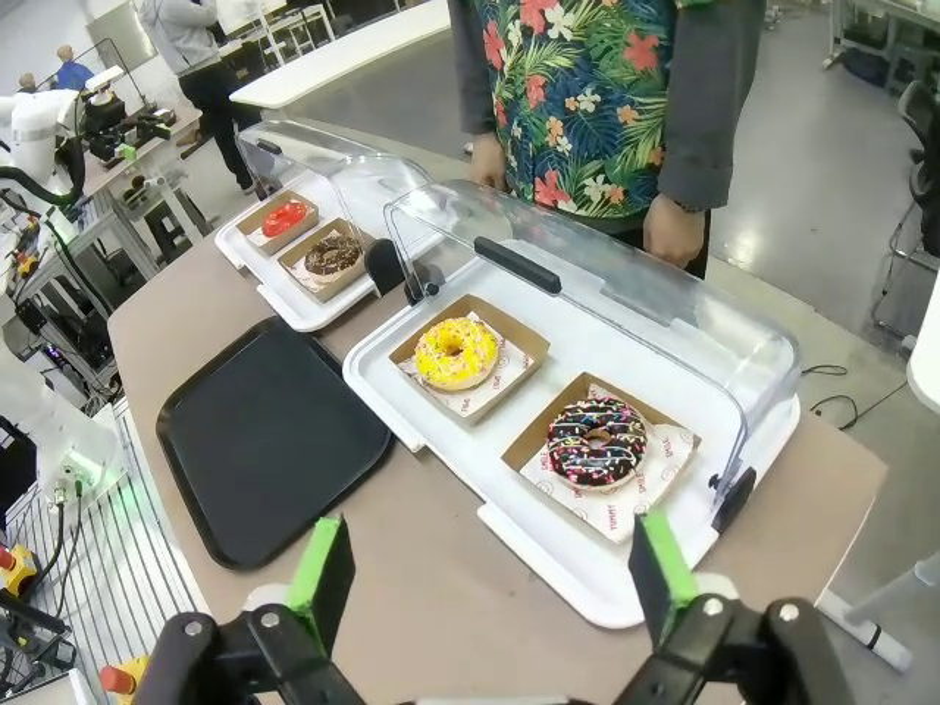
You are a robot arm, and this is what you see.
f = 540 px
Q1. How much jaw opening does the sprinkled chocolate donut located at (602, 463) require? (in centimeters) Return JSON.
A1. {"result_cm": 8.6}

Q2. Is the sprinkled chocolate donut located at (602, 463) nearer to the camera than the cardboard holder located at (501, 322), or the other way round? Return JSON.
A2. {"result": "sprinkled chocolate donut"}

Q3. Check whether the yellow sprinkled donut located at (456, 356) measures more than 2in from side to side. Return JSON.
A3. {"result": true}

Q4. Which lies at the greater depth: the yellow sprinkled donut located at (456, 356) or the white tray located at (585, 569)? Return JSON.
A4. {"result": "yellow sprinkled donut"}

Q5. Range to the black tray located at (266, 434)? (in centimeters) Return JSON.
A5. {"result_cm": 63.1}

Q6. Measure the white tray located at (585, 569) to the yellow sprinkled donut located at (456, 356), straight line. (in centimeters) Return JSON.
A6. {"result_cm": 25.7}

